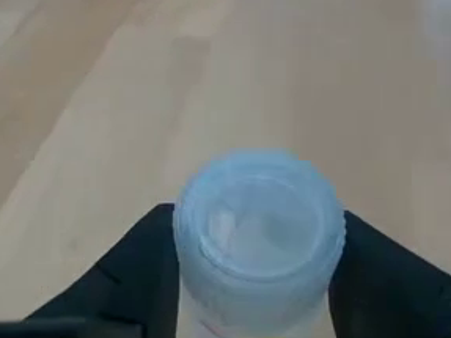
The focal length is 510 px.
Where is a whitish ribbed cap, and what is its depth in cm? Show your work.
Position in the image: (256, 244)
Opposite edges: (176, 246), (343, 246)
Apparent size = 343 - 176 = 167 px
Real size ~ 2.9 cm
Depth = focal length * real size / apparent size = 510 * 2.9 / 167 = 8.9 cm
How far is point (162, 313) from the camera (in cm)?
6.3
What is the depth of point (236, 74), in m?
0.22
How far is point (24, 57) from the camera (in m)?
0.23
